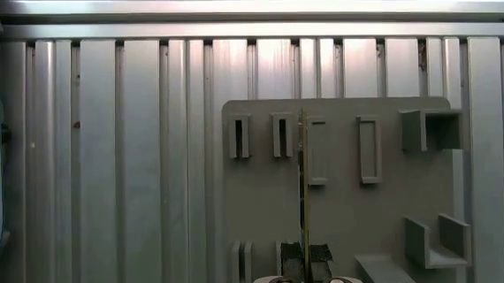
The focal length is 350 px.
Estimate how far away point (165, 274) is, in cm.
31.0
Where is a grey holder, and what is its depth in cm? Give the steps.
Location: (453, 250)
Endpoints: (405, 241), (469, 241)
Apparent size = 469 - 405 = 64 px
True size: about 5.1 cm
Depth = focal length * true size / apparent size = 350 * 5.1 / 64 = 27.9 cm
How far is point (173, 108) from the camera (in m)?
0.316
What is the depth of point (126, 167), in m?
0.312
